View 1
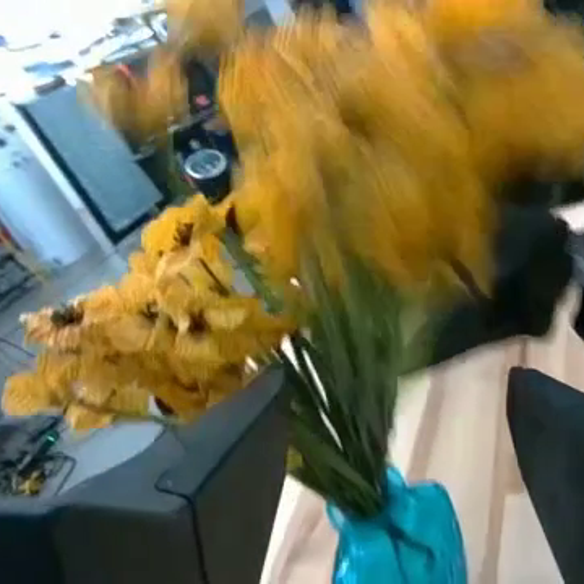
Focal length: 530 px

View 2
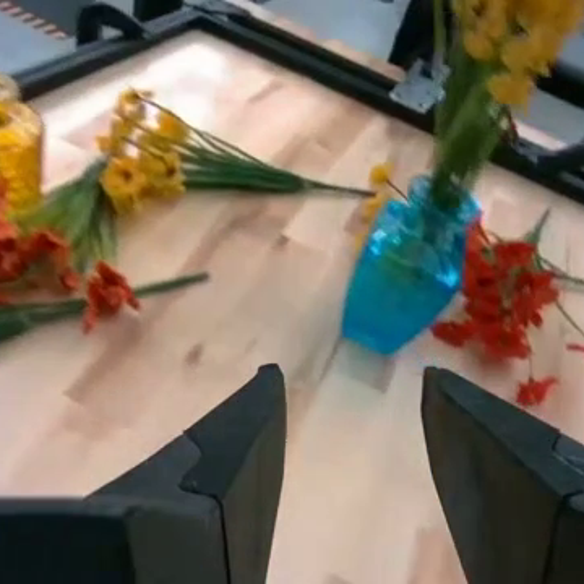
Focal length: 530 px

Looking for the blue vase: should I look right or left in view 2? right
